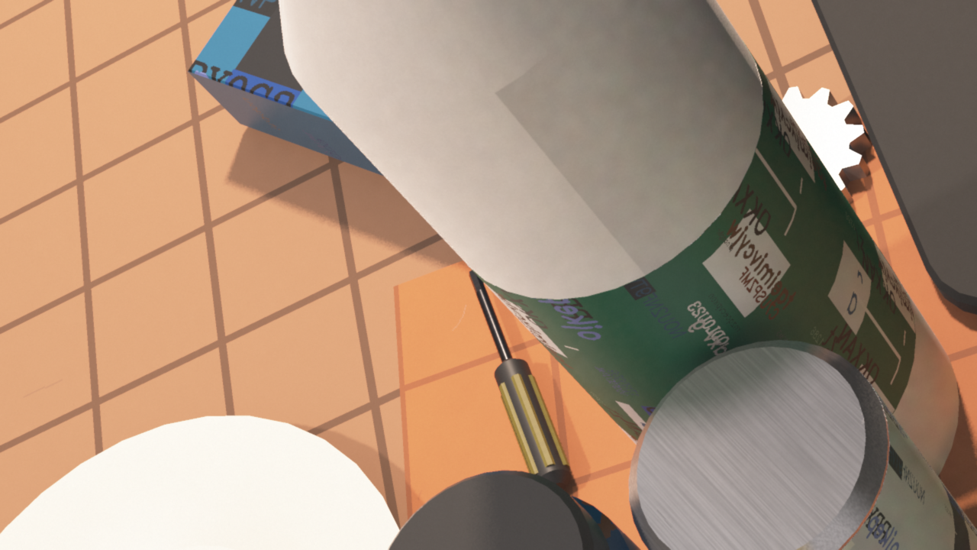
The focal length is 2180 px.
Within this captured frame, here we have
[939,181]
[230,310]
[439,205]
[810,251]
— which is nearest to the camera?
[439,205]

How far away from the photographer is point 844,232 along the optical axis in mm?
564

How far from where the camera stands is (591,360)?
1.804 feet

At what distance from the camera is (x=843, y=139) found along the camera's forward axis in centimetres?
69.5

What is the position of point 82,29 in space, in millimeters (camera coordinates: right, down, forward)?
(-174, -105, 933)

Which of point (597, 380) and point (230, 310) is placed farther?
point (230, 310)

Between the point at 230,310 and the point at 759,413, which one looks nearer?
the point at 759,413

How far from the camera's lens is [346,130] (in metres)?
0.486

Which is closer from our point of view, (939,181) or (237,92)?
(939,181)

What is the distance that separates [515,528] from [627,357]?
5.4 centimetres

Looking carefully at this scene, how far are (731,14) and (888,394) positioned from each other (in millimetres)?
209

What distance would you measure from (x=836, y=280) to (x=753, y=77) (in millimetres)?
66

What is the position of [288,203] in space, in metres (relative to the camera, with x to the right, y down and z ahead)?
(-0.075, -0.027, 0.817)

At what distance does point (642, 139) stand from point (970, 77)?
0.231 meters

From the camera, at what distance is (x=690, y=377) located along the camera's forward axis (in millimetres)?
534

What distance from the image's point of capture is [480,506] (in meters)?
0.528

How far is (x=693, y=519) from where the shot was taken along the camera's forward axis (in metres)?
0.513

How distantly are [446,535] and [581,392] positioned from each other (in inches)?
7.15

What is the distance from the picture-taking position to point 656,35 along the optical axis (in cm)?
47.6

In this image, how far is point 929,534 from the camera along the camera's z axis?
52.4 centimetres

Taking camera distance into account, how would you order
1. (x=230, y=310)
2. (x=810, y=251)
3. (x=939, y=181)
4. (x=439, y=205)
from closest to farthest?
(x=439, y=205) < (x=810, y=251) < (x=939, y=181) < (x=230, y=310)

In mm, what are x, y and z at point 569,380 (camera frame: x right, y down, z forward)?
(26, 34, 708)

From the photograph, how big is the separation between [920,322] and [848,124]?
0.104 m
